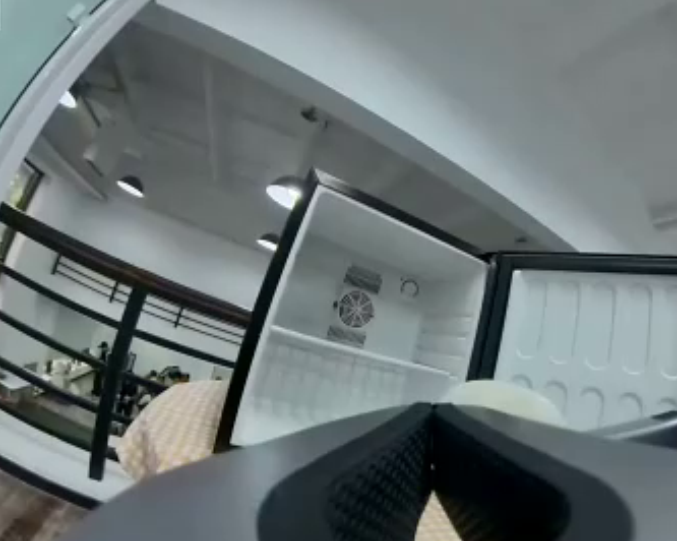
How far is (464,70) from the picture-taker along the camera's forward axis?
1.889m

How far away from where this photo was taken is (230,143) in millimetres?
3611

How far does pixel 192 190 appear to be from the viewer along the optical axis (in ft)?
15.396

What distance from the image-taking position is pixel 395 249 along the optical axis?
630 millimetres

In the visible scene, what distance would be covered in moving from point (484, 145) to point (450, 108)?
13.69 inches

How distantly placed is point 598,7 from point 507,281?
2.713 metres

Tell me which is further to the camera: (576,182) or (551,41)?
(576,182)

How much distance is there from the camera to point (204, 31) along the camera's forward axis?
1.342 meters

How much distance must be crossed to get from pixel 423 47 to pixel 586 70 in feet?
5.143

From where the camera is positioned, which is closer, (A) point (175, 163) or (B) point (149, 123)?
(B) point (149, 123)

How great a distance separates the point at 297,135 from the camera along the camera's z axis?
3248 millimetres

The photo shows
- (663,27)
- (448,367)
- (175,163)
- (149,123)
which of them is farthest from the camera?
(175,163)

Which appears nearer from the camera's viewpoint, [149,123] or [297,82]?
[297,82]

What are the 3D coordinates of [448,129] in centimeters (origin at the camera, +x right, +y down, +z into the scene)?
(65.6, -89.7, 172.9)

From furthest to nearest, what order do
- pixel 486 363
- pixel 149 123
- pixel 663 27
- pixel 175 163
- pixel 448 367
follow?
1. pixel 175 163
2. pixel 149 123
3. pixel 663 27
4. pixel 448 367
5. pixel 486 363

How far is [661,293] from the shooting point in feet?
1.006

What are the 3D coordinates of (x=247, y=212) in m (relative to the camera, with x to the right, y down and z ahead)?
(-1.404, -0.864, 4.732)

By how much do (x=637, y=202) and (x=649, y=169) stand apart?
20.10 inches

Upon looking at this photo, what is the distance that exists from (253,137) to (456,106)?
245.3 cm

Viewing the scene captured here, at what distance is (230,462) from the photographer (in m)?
0.075

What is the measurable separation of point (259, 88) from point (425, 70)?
173.1 cm

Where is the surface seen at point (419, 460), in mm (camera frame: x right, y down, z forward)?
(25, 65, 93)

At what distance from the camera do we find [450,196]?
3.270 metres
